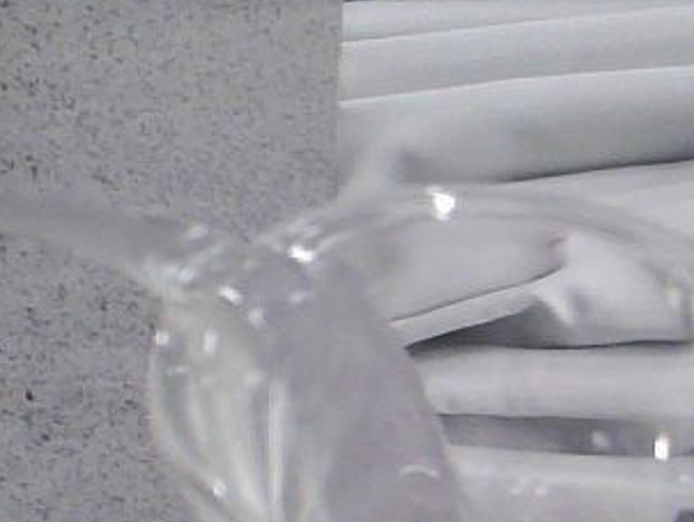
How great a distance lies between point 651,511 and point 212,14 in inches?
15.31

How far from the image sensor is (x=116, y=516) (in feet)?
1.446

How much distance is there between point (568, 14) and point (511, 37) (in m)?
0.034

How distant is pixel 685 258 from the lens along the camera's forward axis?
486mm

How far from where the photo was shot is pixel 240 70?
1.686 feet

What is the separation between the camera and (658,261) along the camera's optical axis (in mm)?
496

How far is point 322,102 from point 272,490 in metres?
0.451

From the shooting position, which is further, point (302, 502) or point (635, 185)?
point (635, 185)

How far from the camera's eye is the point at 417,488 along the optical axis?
0.150 m

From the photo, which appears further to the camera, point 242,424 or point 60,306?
point 60,306

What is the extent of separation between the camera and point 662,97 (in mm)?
504

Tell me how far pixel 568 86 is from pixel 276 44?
0.456 ft

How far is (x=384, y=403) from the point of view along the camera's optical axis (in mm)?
163

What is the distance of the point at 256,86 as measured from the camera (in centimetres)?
52.6

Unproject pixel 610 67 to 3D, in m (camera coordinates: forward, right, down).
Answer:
(0.525, 0.124, -0.092)

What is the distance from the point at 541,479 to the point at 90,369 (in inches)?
11.83

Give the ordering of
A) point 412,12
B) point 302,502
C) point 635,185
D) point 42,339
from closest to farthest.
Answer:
1. point 302,502
2. point 42,339
3. point 635,185
4. point 412,12

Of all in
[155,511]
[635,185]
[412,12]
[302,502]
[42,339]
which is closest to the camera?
[302,502]

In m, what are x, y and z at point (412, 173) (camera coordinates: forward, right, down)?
(0.580, 0.034, -0.045)

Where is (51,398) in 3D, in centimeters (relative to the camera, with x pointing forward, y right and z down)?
(40.8, -10.2, 4.8)

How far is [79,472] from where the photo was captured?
16.61 inches

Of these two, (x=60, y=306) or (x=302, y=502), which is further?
(x=60, y=306)

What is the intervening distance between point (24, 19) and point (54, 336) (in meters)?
0.108
